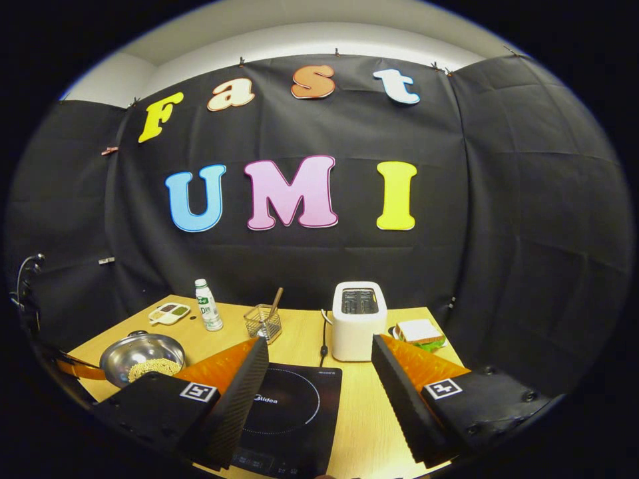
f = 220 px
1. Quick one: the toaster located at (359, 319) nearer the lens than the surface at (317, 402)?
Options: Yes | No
No
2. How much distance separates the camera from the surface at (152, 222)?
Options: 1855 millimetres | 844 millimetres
844 millimetres
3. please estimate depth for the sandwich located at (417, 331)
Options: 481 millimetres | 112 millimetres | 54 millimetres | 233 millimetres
481 millimetres
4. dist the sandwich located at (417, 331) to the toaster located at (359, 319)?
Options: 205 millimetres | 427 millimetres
205 millimetres
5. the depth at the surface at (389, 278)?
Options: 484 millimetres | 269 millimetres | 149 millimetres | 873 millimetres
873 millimetres
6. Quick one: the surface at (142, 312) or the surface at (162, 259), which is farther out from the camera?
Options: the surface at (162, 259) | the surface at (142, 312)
the surface at (162, 259)
